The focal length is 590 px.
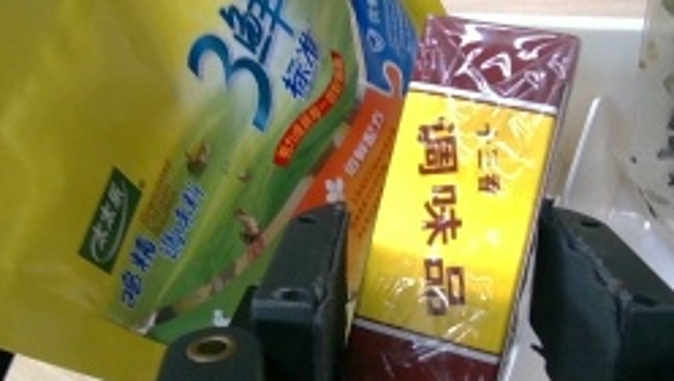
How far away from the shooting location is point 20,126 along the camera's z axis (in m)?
0.09

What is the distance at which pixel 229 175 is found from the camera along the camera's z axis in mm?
133

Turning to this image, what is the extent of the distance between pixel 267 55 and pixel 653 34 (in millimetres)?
93

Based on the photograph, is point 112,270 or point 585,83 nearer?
point 112,270

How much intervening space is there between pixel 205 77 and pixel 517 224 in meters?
0.07

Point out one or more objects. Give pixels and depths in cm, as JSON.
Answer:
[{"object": "yellow pouch", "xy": [145, 112], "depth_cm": 11.6}]

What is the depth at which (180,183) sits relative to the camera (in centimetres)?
12.4

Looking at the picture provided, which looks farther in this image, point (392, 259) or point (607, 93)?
point (607, 93)

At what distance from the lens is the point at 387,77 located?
16.7cm

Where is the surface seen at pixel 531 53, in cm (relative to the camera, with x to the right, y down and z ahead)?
(3.2, -2.2, 9.4)

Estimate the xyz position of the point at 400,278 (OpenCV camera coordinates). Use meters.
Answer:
(0.010, 0.014, 0.092)

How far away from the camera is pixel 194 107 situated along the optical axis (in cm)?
12.7

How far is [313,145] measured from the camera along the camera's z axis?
14.8 cm

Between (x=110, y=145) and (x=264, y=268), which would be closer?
(x=110, y=145)

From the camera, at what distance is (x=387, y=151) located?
0.17 metres

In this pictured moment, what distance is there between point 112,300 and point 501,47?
0.08 m

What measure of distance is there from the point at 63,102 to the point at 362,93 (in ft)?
0.25

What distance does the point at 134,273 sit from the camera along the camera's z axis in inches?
4.47
